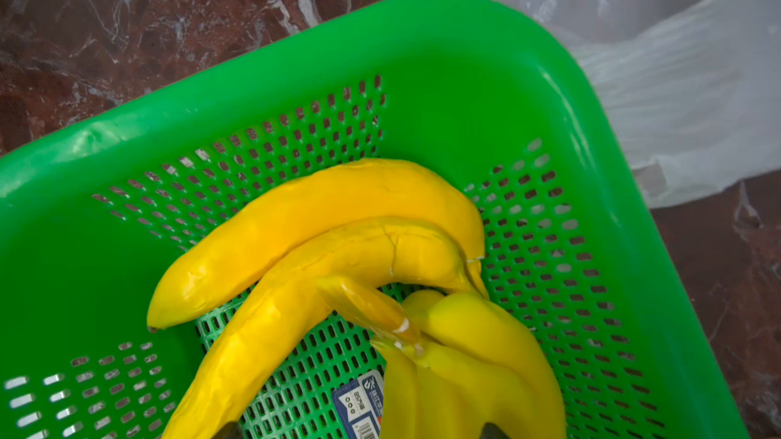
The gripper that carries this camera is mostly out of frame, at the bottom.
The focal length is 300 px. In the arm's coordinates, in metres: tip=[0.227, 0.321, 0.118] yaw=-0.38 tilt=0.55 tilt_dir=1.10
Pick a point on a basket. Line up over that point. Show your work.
Basket: pixel (431, 80)
Where the gripper would land: (350, 360)
Error right in the picture ≈ 0.031 m
Error up in the picture ≈ 0.128 m
Picture right, in the arm's axes = (cos(yaw), sin(yaw)) = (cos(-0.38), sin(-0.38)) = (0.929, -0.371)
Picture up, in the arm's axes = (-sin(yaw), cos(yaw)) = (0.371, 0.929)
Move = error right × picture right + error up × picture up = 0.031 × (0.929, -0.371) + 0.128 × (0.371, 0.929) = (0.076, 0.107) m
Target = tip + move = (0.227, 0.321) + (0.076, 0.107) = (0.303, 0.428) m
Length of the move = √(0.076² + 0.107²) = 0.131 m
Already lined up (within 0.02 m)? 0.131 ≥ 0.02, so no
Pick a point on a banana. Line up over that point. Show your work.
Banana: pixel (347, 193)
Where the gripper would land: (350, 360)
Error right in the picture ≈ -0.004 m
Error up in the picture ≈ 0.088 m
Picture right, in the arm's axes = (cos(yaw), sin(yaw)) = (cos(-0.38), sin(-0.38)) = (0.929, -0.371)
Picture up, in the arm's axes = (-sin(yaw), cos(yaw)) = (0.371, 0.929)
Move = error right × picture right + error up × picture up = -0.004 × (0.929, -0.371) + 0.088 × (0.371, 0.929) = (0.029, 0.083) m
Target = tip + move = (0.227, 0.321) + (0.029, 0.083) = (0.256, 0.404) m
Length of the move = √(0.029² + 0.083²) = 0.088 m
Already lined up (within 0.02 m)? 0.088 ≥ 0.02, so no
